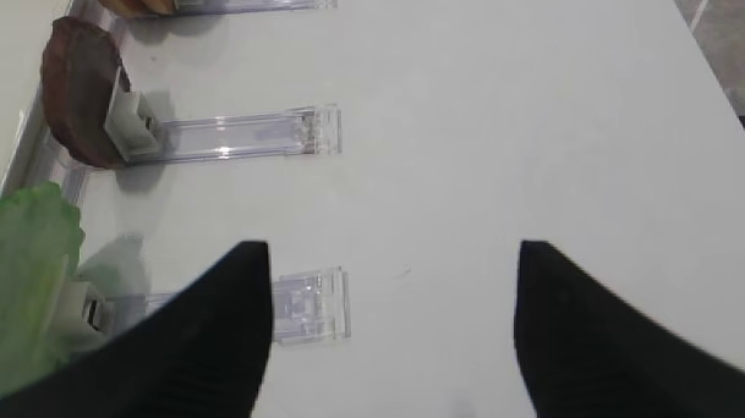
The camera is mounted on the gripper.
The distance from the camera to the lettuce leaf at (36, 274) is 11.1 inches.
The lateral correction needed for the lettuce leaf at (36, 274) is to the left.
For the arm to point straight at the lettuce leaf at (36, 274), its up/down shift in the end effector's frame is 3.4 inches down.
